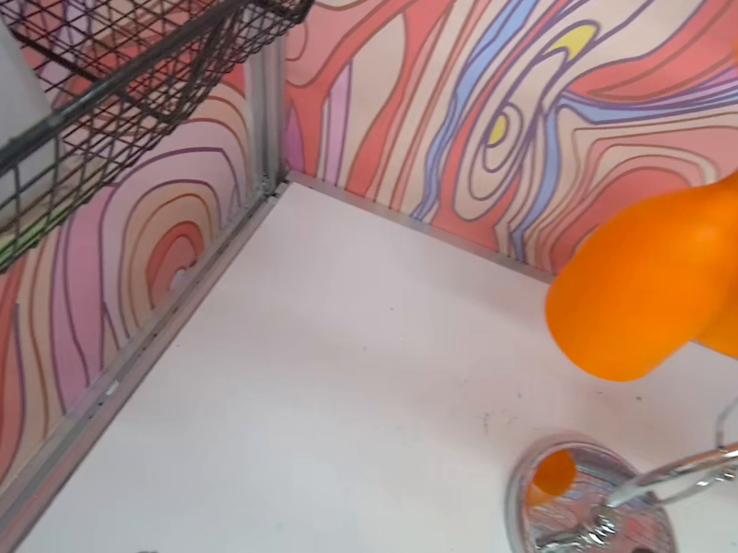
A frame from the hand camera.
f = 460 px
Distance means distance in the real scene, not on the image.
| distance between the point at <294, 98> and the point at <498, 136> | 250 millimeters |
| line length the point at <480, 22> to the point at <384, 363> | 325 millimeters |
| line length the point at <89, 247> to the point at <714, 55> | 566 millimeters |
